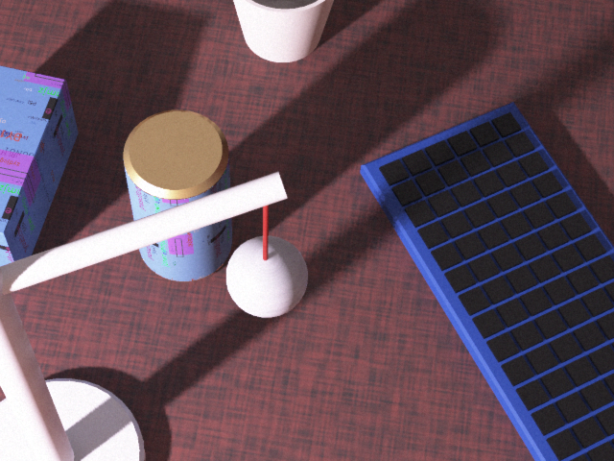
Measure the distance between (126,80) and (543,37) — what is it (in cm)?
32.8

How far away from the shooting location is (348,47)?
3.191ft

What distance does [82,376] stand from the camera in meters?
0.834

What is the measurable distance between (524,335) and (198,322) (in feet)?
0.727

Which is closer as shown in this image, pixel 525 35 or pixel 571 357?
pixel 571 357

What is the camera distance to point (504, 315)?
84.7cm

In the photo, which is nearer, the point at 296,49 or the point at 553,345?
the point at 553,345

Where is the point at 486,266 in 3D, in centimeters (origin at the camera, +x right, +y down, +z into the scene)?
(12.5, 2.5, 86.5)

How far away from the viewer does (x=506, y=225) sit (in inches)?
34.69

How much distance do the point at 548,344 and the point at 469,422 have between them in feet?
0.248

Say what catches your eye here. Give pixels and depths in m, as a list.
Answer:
- ball (267, 278): 0.632 m

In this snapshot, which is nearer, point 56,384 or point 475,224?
point 56,384

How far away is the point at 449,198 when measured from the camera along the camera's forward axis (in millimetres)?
890

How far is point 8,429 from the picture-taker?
800 millimetres

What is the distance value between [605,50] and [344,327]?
0.319 meters

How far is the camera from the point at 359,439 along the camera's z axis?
32.25 inches

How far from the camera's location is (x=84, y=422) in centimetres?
80.4

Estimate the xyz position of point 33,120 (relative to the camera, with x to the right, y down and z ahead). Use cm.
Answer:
(-18.6, -7.5, 84.8)
